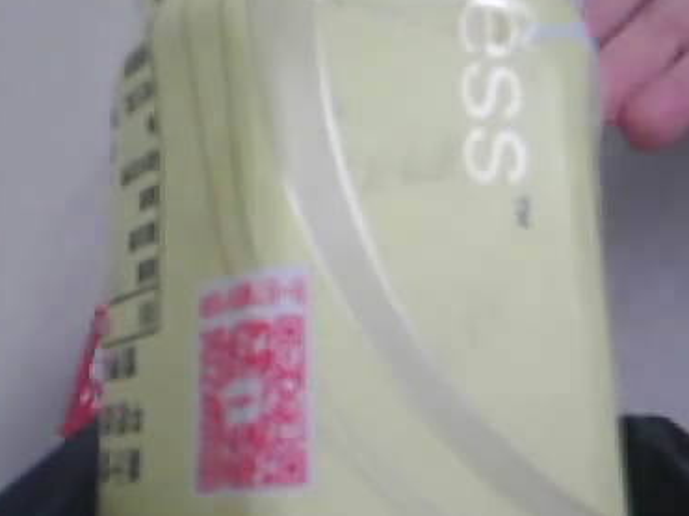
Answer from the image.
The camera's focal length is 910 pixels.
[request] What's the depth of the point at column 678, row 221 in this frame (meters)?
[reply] 0.32 meters.
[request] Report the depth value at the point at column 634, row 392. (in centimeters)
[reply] 32 centimeters.
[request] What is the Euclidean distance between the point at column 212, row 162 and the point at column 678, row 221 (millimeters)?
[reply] 276 millimeters.
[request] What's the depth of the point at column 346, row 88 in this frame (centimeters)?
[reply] 8 centimeters.
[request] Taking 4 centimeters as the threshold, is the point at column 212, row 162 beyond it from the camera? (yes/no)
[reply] Yes.
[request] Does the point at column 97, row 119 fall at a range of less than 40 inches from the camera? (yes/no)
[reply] Yes.
